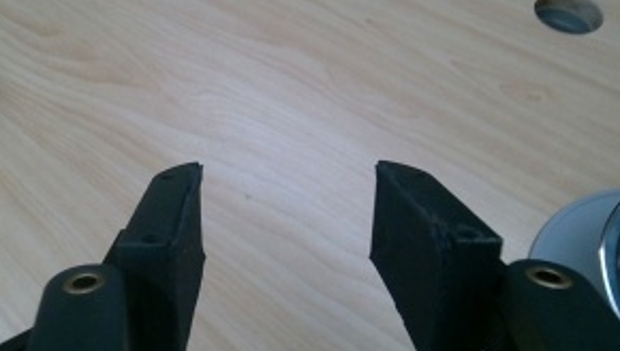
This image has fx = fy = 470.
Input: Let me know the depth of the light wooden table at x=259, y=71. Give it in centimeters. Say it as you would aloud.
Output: Thirty-five centimetres
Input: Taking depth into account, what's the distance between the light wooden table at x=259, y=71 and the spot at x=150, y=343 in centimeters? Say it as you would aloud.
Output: Thirty centimetres
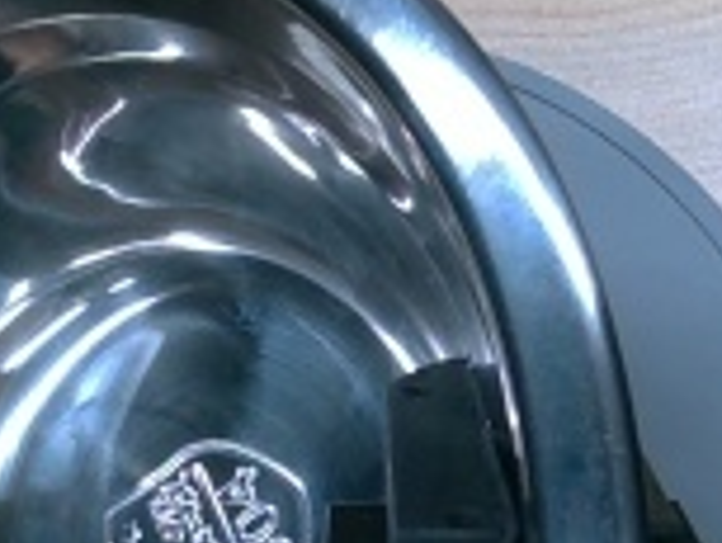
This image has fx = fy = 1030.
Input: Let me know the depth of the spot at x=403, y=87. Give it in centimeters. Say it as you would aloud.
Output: Nine centimetres
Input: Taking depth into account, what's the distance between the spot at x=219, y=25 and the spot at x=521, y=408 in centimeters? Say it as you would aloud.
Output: Six centimetres
